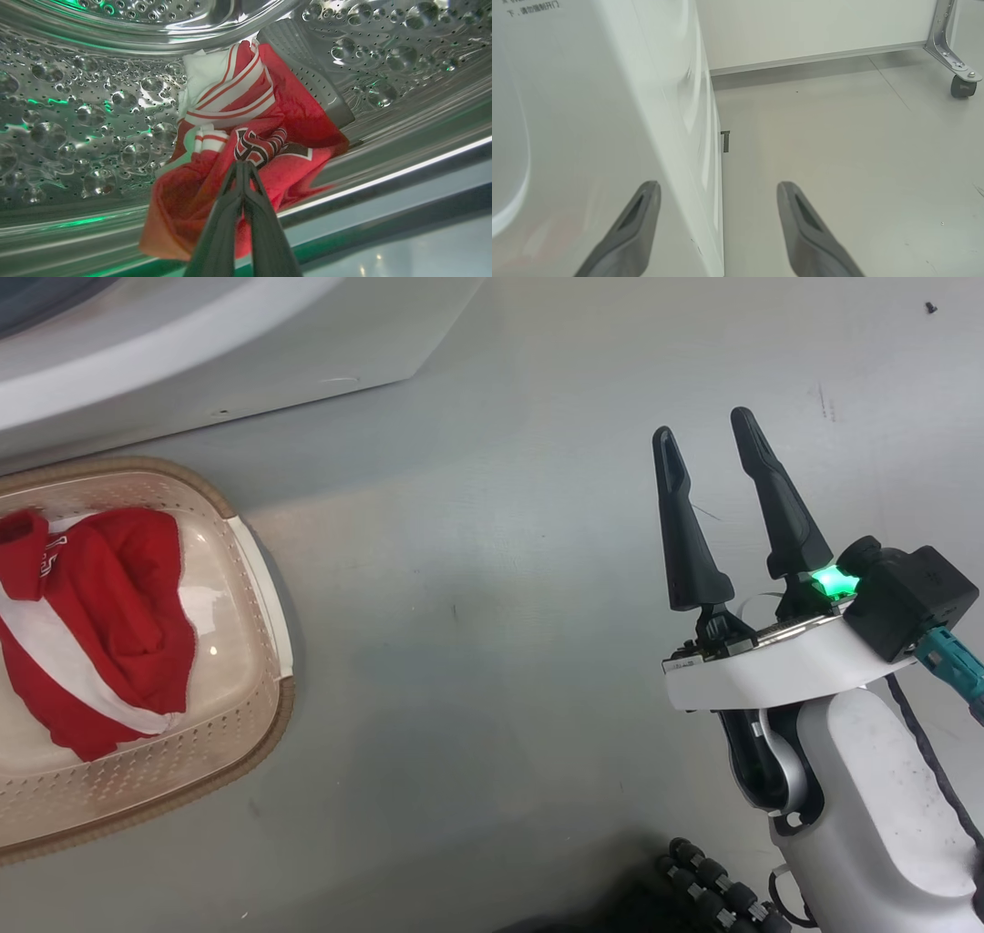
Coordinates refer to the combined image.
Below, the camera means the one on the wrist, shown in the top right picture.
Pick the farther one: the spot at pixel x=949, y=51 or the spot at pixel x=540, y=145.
The spot at pixel x=949, y=51
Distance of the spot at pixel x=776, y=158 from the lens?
64 cm
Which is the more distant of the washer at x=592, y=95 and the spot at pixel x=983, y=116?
The spot at pixel x=983, y=116
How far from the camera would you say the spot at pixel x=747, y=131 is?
73 cm
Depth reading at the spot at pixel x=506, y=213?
24 cm
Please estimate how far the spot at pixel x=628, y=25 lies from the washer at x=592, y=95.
5 cm
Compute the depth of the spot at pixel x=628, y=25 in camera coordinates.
17 cm
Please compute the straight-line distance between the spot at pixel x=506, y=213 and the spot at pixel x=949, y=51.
95 cm
